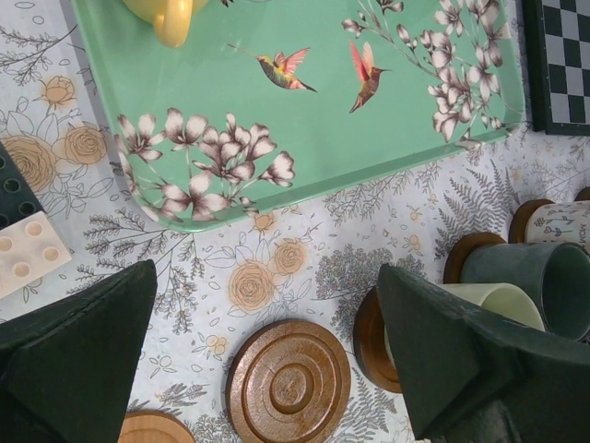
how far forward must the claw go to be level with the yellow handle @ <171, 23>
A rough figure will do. ~14 centimetres.
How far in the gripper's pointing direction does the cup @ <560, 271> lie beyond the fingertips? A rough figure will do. ~13 centimetres.
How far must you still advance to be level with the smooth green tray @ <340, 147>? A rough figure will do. ~20 centimetres.
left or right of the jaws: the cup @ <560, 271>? Right.
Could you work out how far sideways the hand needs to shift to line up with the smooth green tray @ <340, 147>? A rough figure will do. Right: 6 centimetres.
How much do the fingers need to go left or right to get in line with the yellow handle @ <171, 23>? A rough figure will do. Left: 5 centimetres.
